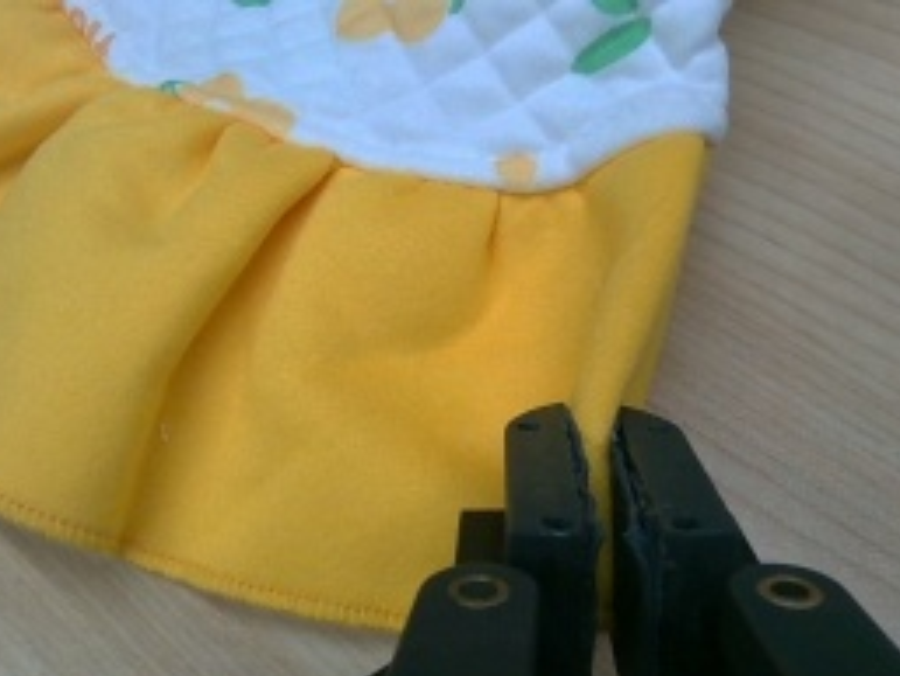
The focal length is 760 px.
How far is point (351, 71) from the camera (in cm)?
14.2
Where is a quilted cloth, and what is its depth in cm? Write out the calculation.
Position in the image: (478, 92)
Endpoints: (176, 94), (723, 94)
Size in pixels = 723 - 176 = 547 px
True size: about 10.1 cm
Depth = focal length * true size / size in pixels = 760 * 10.1 / 547 = 14.0 cm
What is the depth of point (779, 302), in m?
0.127
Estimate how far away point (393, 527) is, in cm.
9.7
